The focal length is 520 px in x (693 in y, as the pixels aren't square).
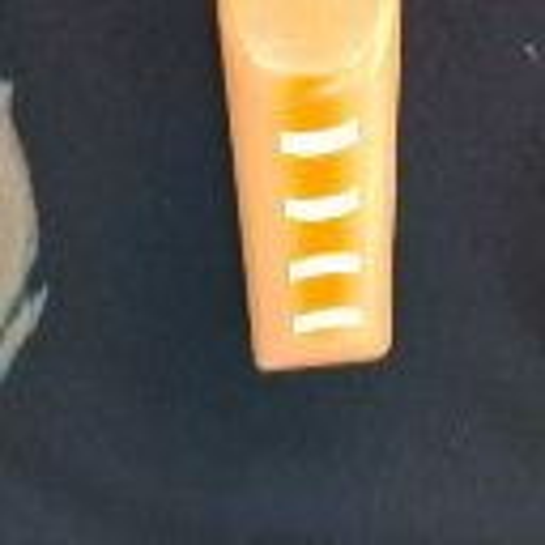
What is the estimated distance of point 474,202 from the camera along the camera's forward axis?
0.173m

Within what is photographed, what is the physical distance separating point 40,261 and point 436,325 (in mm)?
142

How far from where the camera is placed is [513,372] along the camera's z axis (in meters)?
0.201

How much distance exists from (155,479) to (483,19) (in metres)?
0.178

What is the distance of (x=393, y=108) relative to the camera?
5.54 inches

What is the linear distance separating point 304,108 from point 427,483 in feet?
0.480

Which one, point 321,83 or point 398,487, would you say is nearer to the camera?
point 321,83

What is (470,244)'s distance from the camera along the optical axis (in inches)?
7.05

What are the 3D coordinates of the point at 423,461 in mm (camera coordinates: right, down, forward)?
(64, 58, 219)

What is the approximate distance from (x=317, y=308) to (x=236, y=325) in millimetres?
41

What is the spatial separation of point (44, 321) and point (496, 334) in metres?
0.166

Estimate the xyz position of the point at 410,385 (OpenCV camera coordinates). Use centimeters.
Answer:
(5.4, 3.2, 20.3)

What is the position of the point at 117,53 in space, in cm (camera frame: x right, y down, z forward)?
(-4.5, -4.9, 15.3)

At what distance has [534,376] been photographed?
0.663 ft

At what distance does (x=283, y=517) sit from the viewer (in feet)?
0.761

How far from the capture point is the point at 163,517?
23.2 centimetres

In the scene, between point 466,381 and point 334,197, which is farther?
point 466,381

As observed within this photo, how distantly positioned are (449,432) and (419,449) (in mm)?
13

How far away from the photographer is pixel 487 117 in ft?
0.529

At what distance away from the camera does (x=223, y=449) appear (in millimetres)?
216

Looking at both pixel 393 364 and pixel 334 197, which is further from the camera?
pixel 393 364
